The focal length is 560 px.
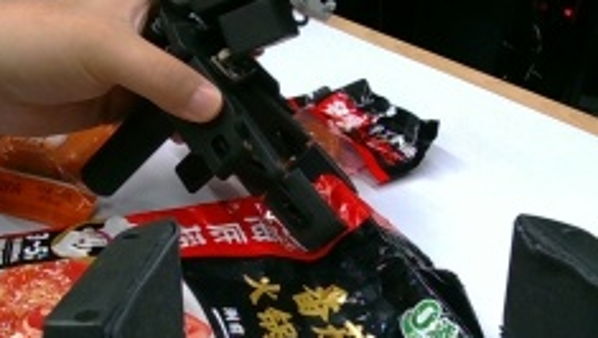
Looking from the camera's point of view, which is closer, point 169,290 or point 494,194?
point 169,290

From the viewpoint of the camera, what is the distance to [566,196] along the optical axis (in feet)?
1.171

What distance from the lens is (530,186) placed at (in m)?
0.367

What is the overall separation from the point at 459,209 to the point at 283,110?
12.4cm

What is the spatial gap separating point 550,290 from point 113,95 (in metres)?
0.256

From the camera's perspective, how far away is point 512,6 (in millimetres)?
1624

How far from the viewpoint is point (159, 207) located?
13.11 inches

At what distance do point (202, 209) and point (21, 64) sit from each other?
106 millimetres

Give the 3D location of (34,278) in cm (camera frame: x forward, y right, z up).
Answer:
(22.0, -10.7, -4.4)

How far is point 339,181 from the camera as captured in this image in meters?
0.308

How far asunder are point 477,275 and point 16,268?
0.223 metres

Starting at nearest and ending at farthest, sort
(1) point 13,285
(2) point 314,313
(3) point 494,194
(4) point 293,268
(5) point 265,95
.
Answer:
1. (1) point 13,285
2. (2) point 314,313
3. (4) point 293,268
4. (5) point 265,95
5. (3) point 494,194

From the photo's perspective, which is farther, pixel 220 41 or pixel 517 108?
pixel 517 108

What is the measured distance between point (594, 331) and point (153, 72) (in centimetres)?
20.5

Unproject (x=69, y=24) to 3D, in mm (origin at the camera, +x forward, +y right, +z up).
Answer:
(247, -100, 63)

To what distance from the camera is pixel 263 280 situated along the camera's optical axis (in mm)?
251

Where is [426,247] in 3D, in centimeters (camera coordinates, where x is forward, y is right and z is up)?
(30.9, 7.2, -4.5)

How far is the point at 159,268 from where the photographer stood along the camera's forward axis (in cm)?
8.4

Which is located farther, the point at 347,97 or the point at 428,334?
the point at 347,97

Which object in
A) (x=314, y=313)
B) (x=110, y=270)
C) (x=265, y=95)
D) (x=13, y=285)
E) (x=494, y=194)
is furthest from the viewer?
(x=494, y=194)

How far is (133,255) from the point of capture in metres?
0.085

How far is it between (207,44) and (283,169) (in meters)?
0.076

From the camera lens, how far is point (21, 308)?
0.675 feet
